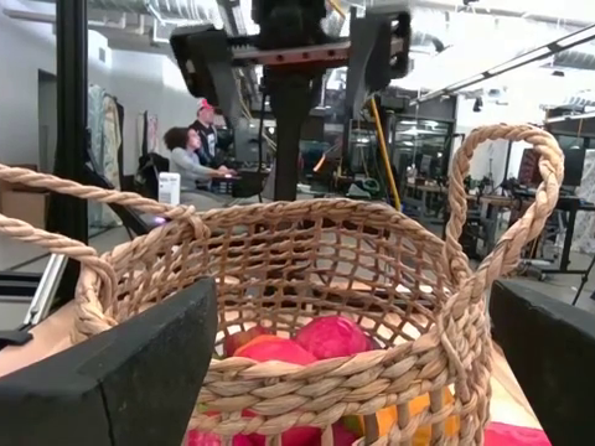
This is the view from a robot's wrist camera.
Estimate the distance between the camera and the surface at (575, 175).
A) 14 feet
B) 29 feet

A

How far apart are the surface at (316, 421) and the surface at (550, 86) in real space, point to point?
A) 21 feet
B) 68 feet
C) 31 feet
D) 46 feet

A

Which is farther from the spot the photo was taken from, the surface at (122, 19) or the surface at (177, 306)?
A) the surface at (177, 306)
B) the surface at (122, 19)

B

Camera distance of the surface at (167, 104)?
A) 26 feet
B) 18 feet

B

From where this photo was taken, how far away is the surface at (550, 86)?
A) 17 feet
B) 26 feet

A

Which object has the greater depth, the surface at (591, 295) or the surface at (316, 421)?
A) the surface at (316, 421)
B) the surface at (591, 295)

B

